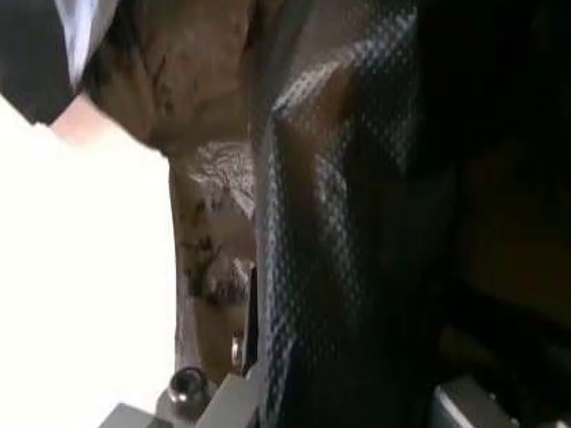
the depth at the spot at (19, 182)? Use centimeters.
about 33.8 cm
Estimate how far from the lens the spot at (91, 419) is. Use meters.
about 0.442 m
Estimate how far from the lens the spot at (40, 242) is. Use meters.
about 0.361 m
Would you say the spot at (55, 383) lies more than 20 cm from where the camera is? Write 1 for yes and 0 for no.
1
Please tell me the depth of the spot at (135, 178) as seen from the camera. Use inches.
about 14.6 in
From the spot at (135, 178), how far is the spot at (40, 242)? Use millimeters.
about 88 mm
